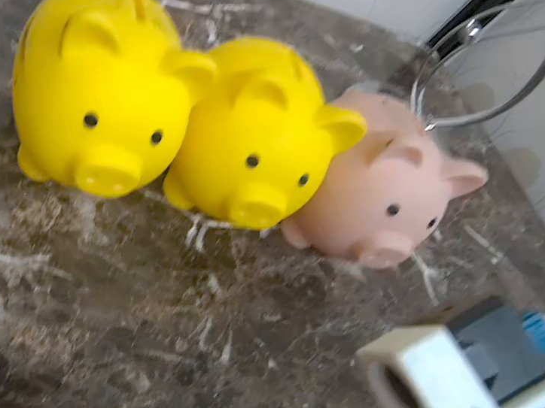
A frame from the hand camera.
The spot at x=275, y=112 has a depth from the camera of 301 mm.
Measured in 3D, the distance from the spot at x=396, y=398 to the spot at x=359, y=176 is 171 mm.
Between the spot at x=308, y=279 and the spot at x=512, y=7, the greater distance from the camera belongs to the spot at x=512, y=7.
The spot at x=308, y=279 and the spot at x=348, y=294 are 38 mm apart.
